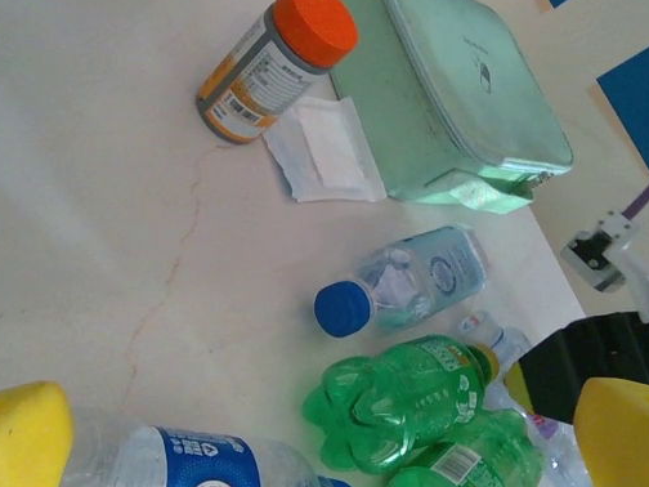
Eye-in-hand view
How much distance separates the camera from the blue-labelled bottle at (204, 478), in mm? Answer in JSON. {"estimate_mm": 190}
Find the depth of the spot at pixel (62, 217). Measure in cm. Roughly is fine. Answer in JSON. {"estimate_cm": 25}
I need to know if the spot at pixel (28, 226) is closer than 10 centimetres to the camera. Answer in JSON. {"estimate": false}
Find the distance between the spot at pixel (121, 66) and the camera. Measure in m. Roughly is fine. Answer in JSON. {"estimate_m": 0.31}
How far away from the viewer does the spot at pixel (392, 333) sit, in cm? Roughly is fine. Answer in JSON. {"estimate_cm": 37}
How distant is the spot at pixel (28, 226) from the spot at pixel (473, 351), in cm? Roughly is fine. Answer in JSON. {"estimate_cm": 27}
